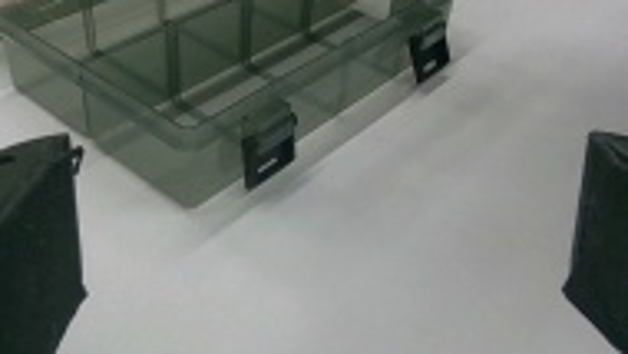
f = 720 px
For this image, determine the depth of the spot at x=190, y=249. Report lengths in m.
0.267

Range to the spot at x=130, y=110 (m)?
0.265

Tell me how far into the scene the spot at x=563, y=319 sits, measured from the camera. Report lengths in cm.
26.0

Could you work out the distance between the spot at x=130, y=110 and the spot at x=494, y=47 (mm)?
230

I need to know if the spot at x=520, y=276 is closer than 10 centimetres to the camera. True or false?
False.

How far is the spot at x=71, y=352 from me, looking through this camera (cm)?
22.7

